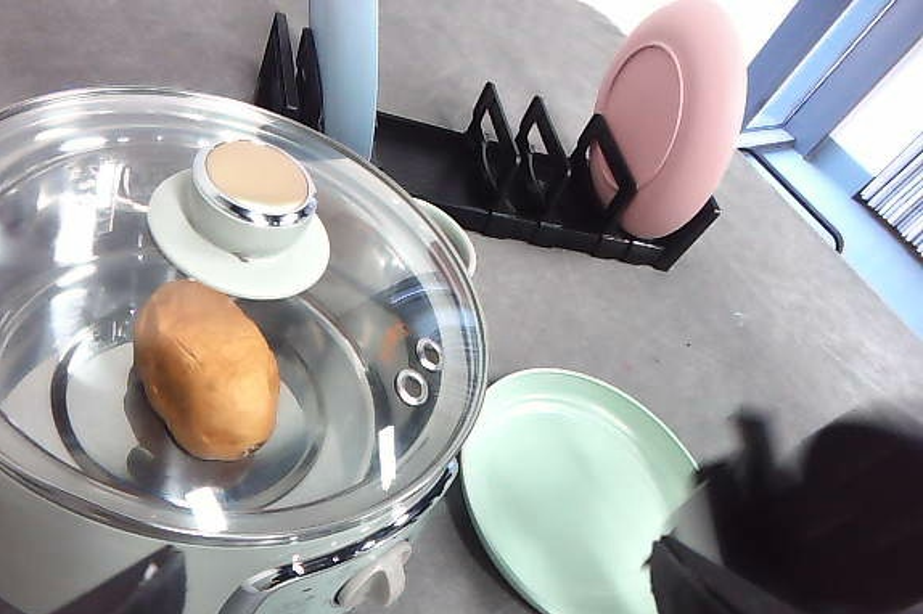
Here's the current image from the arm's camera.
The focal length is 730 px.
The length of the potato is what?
3 inches
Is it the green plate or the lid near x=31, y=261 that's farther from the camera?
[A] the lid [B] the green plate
B
